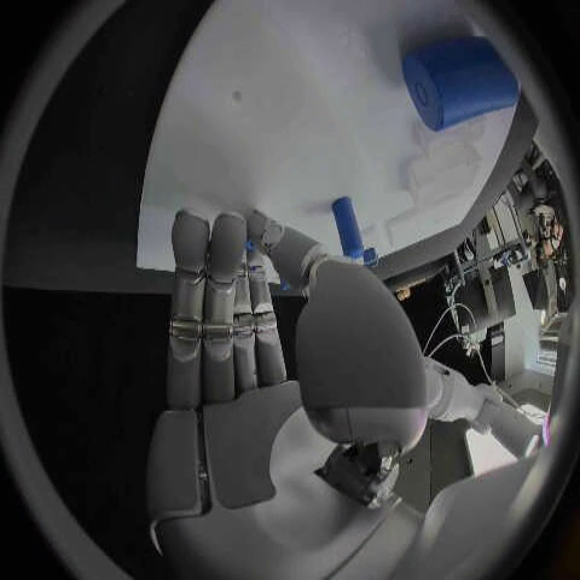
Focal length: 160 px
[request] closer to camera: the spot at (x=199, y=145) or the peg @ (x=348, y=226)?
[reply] The spot at (x=199, y=145).
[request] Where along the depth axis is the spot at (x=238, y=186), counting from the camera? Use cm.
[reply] 9.5cm.
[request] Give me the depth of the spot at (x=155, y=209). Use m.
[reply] 0.084m.
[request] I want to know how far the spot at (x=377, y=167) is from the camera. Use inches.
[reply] 3.9in.
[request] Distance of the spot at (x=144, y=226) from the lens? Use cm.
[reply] 9.1cm.
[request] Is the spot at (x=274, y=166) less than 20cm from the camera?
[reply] Yep.
